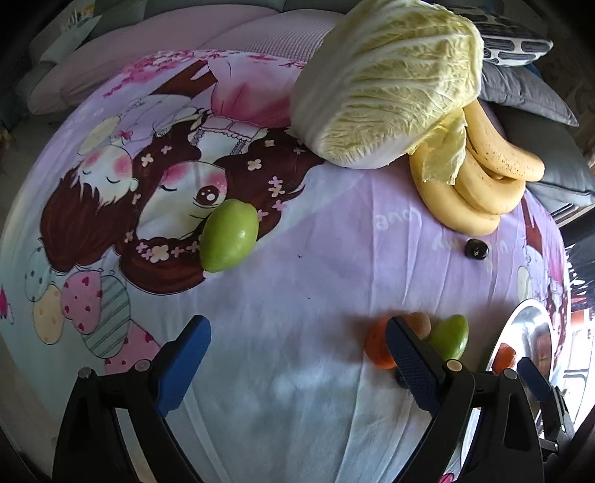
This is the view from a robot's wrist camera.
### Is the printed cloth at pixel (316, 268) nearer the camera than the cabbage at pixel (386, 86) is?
No

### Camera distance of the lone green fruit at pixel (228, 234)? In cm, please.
It's roughly 13.9cm from the lens.

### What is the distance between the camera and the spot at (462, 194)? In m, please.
It's 0.169m away.

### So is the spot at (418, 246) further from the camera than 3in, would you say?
Yes

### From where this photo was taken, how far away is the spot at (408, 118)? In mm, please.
Looks like 105mm.

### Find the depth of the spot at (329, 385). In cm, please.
The camera is 14.5cm from the spot at (329, 385).

